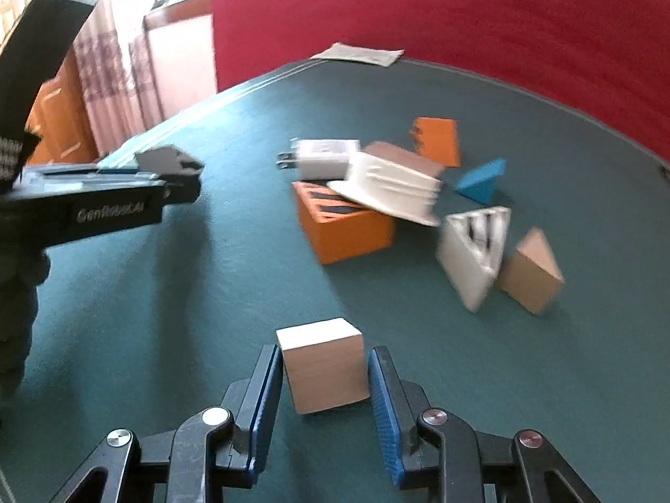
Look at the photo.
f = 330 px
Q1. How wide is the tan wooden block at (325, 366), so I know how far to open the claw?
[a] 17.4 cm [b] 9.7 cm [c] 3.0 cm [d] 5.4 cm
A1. [c]

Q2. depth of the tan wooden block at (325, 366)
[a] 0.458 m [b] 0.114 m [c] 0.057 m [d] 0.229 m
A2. [b]

